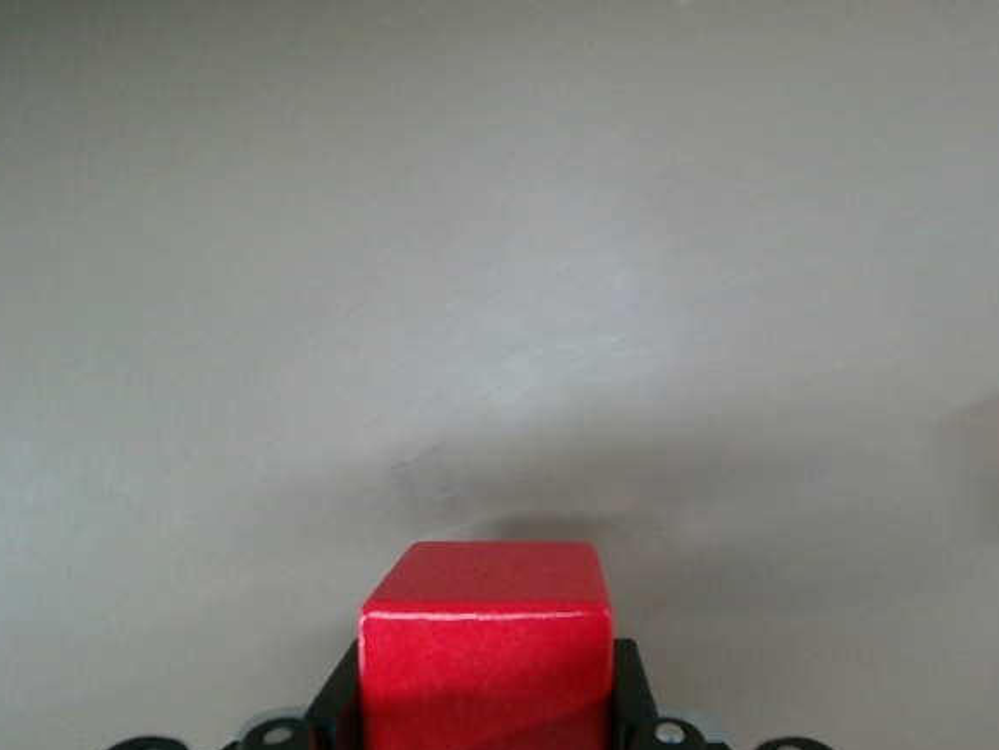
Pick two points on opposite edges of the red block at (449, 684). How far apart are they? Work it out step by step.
Real size ≈ 4.9 cm
Opposite edges: (360, 684), (610, 684)
Apparent size = 610 − 360 = 250 px
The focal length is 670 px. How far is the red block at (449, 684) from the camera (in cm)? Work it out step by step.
Depth = focal length × real size / apparent size = 670 × 4.9 / 250 = 13.1 cm
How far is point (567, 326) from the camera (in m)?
0.234
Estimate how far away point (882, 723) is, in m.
0.236
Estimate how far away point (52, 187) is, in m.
0.235
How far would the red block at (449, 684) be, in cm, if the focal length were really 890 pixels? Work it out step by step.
Depth = focal length × real size / apparent size = 890 × 4.9 / 250 = 17.4 cm
